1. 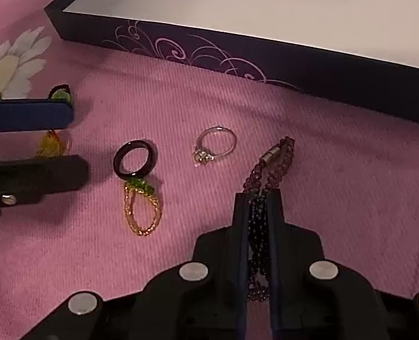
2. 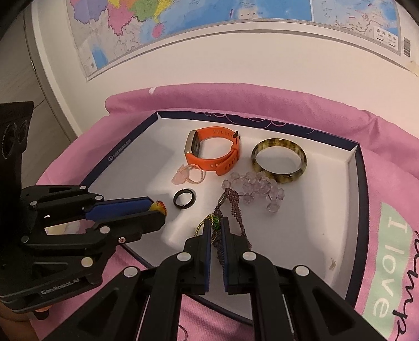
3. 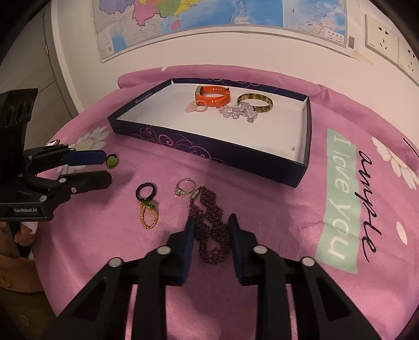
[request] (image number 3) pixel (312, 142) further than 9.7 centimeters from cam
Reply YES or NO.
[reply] YES.
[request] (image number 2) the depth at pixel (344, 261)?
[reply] 8.8 centimeters.
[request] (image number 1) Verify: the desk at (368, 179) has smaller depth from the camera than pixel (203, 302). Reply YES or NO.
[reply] NO.
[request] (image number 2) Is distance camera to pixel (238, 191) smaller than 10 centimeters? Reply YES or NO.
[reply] NO.
